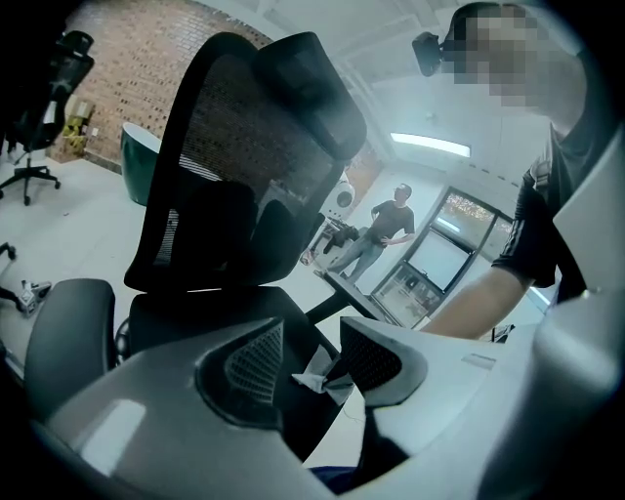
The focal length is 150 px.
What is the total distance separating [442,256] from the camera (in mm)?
2053

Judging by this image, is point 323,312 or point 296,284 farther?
point 296,284

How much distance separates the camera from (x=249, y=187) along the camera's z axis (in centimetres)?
29.6

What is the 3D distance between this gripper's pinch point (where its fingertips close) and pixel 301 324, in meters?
0.409

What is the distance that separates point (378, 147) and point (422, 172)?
0.965m

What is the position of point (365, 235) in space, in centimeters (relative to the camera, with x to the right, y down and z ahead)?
(73.3, -17.9, 200.6)

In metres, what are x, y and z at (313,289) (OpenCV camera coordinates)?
(0.005, 0.550, 1.928)

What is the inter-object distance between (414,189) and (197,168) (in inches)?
120.60

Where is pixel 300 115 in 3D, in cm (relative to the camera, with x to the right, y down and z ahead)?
(-3.1, -31.3, 27.7)

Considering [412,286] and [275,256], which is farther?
[412,286]

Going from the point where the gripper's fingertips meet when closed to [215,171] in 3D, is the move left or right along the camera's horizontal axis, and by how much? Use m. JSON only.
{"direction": "left", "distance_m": 0.194}

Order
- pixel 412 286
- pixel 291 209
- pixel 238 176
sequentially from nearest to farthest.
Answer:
pixel 238 176 → pixel 291 209 → pixel 412 286

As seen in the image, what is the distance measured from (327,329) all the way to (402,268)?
6.448 ft

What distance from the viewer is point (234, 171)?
25.8 centimetres

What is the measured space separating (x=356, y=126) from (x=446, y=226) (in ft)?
9.202

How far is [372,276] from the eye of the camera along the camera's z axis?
2.598 meters

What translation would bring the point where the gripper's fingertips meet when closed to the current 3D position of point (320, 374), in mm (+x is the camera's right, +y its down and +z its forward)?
(11, 273, 203)

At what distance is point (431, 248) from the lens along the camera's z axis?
222.0 centimetres

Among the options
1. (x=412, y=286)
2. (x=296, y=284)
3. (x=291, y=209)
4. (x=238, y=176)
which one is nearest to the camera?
(x=238, y=176)

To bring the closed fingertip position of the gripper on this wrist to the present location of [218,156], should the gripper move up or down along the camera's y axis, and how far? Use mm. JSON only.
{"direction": "up", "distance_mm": 227}

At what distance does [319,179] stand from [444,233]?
2.786 meters

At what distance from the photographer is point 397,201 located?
1.754 meters

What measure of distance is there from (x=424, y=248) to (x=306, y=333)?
2779mm

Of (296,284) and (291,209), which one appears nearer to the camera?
(291,209)

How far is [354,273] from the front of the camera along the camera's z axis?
206.1 cm

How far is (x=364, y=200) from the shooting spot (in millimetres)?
3005

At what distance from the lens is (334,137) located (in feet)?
1.111
